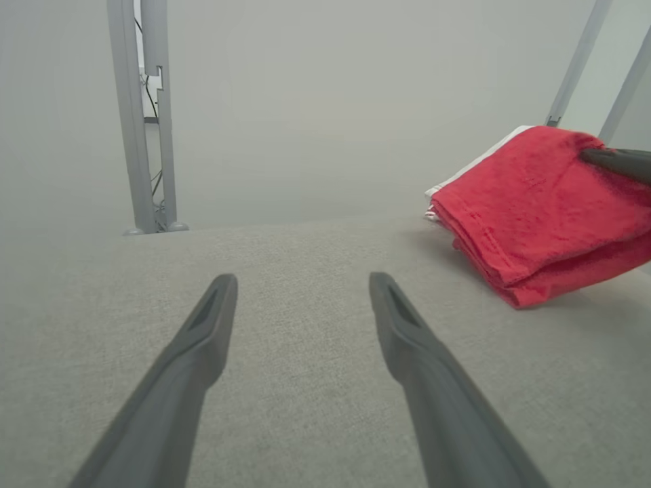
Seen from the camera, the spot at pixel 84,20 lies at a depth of 40.0 centimeters.
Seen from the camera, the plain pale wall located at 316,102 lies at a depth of 61.9 centimeters.
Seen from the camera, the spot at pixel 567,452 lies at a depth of 18.3 centimeters.
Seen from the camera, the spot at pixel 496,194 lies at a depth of 32.8 centimeters.
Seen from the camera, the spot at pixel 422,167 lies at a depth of 82.2 centimeters.
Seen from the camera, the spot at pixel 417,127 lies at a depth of 75.3 centimeters.
